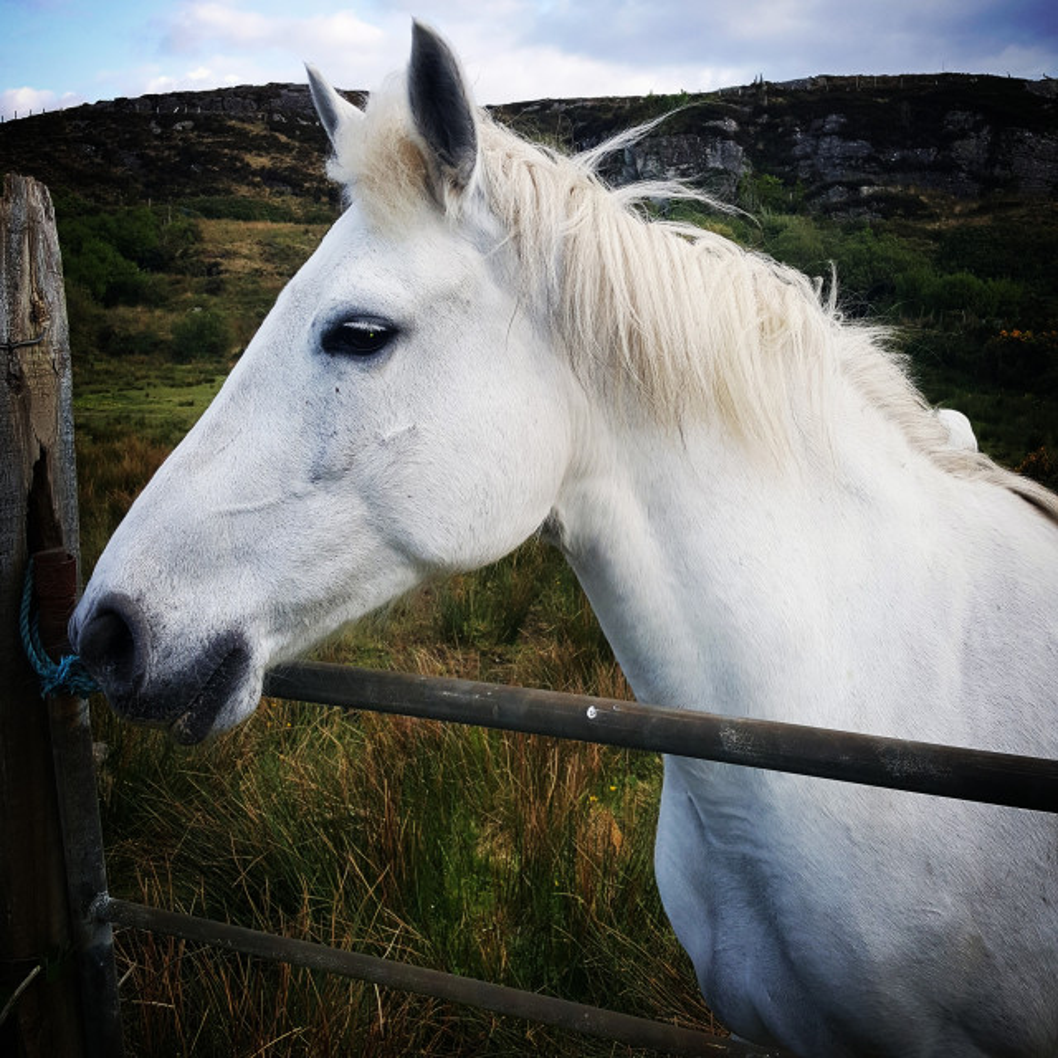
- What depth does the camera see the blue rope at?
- approximately 84.1 centimeters
